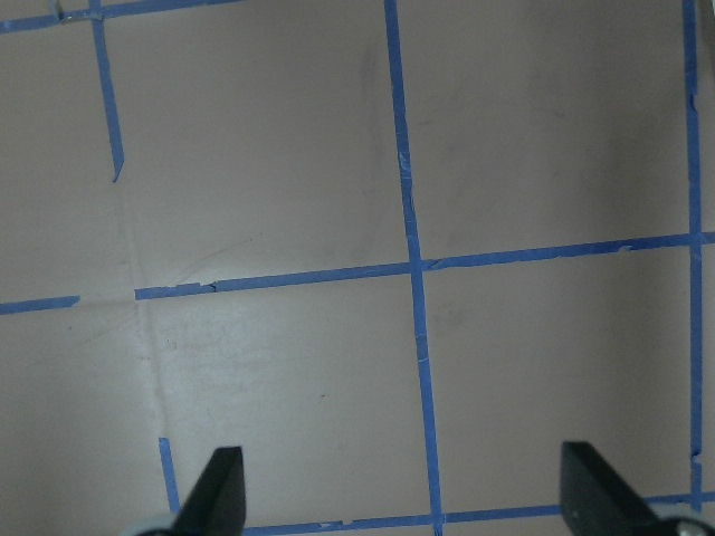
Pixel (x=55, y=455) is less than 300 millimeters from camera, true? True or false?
false
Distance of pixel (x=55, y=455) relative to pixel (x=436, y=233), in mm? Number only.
416
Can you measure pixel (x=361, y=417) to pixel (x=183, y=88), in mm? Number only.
326
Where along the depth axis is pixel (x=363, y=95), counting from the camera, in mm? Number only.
429
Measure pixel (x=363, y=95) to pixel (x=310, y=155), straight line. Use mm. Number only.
66
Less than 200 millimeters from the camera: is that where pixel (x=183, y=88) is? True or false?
false
